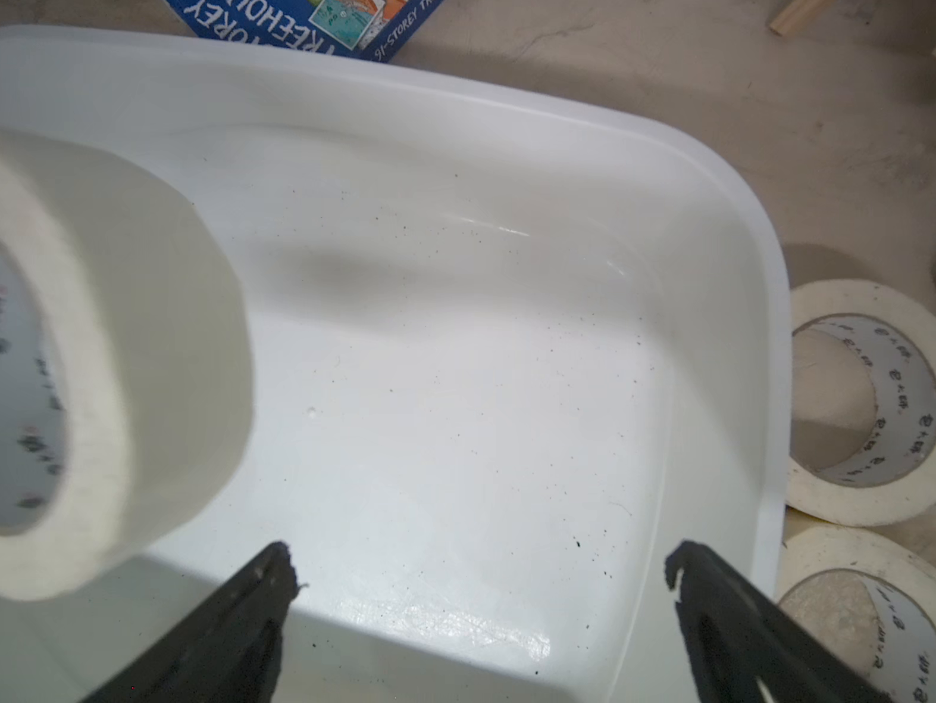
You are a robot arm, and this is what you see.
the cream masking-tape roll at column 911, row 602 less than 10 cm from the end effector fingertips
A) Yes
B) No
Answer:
B)
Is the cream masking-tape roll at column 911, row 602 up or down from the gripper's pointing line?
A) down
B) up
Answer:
A)
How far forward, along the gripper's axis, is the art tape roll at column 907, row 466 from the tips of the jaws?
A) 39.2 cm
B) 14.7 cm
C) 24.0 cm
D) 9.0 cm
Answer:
D)
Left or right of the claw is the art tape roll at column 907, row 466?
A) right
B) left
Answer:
A)
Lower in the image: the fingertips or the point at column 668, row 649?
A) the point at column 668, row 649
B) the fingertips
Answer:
A)
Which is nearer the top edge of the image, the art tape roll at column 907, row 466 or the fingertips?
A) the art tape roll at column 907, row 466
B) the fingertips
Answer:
A)
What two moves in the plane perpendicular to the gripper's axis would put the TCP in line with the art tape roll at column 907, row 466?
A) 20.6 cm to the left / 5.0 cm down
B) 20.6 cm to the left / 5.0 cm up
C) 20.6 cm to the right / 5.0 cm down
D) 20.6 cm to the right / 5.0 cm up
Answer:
C)
